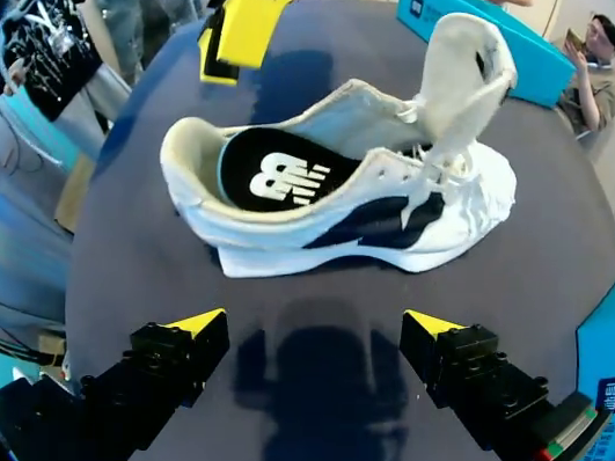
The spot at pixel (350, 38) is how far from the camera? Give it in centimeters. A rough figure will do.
Around 36 cm
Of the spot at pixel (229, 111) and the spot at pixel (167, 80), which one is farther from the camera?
The spot at pixel (167, 80)
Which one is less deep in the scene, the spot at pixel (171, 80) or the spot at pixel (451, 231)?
The spot at pixel (451, 231)
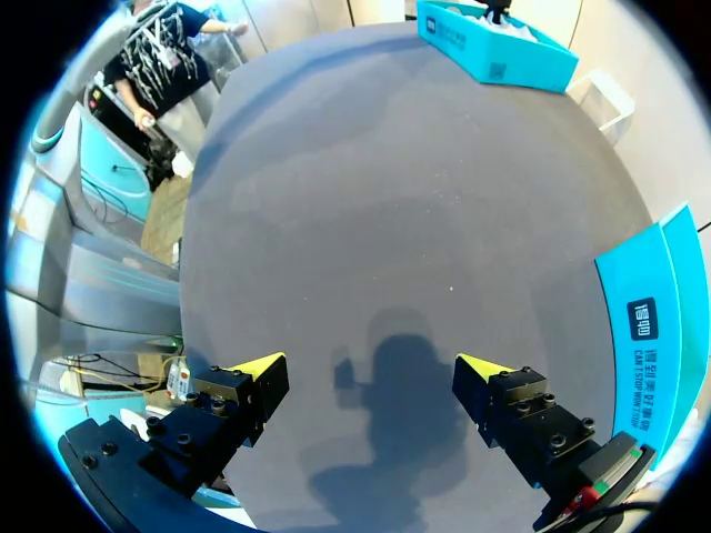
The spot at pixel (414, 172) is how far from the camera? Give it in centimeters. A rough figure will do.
Around 29 cm
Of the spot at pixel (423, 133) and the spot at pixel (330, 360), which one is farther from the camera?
The spot at pixel (423, 133)
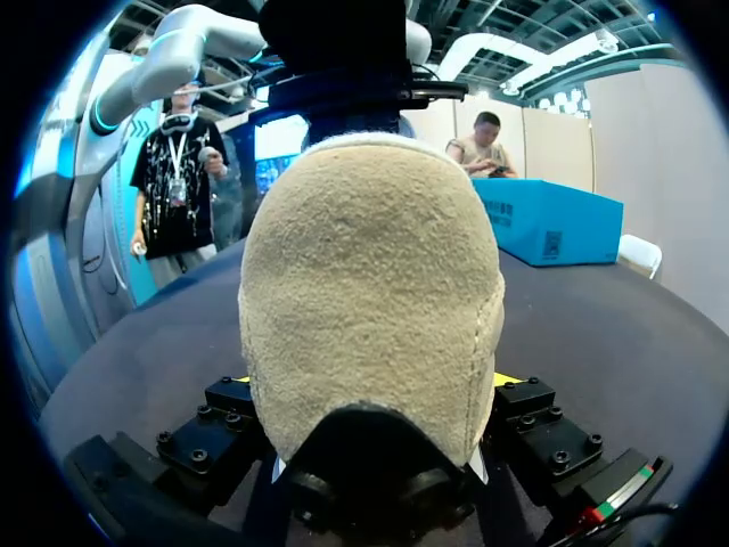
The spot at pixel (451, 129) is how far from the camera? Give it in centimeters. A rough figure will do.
Around 184 cm
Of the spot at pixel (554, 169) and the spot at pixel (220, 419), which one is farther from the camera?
The spot at pixel (554, 169)
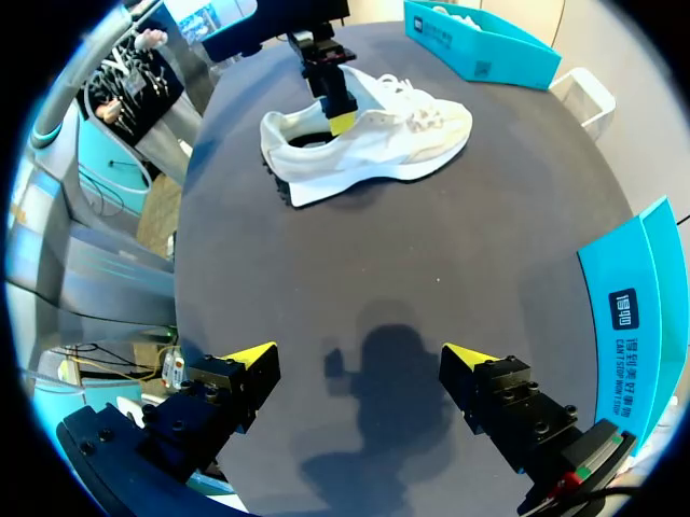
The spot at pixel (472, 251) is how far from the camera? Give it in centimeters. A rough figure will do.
Around 25 cm
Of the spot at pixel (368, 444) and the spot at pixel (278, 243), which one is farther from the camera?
The spot at pixel (278, 243)
